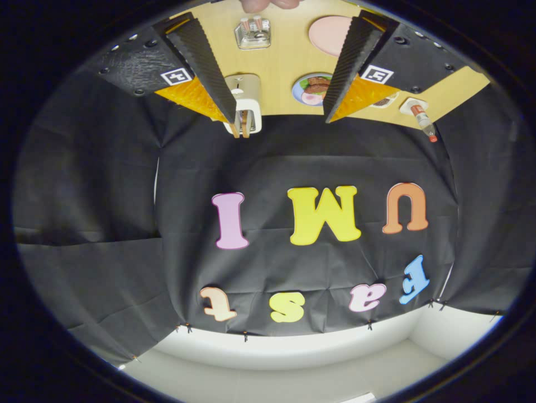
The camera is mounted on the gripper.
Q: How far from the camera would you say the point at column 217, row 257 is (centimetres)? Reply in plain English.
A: 86.8 centimeters, roughly.
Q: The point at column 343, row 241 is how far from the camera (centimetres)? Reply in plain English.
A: That's 84.2 centimeters.
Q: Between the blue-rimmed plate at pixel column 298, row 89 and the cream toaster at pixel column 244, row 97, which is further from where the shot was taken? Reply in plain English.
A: Farther: the blue-rimmed plate
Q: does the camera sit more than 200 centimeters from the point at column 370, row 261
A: No
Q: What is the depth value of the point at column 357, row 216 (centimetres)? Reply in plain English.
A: Around 82.9 centimeters.
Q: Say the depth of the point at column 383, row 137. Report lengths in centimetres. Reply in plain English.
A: It's about 76.9 centimeters away.
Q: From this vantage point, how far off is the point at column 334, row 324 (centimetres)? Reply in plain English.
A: Somewhere near 84.4 centimeters.
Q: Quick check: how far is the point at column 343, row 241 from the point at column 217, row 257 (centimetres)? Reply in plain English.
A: Roughly 65.6 centimeters.
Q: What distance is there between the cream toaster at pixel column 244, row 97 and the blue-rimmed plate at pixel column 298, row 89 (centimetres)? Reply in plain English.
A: I'd say 25.1 centimeters.
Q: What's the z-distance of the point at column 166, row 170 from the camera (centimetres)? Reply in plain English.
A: Approximately 82.6 centimeters.
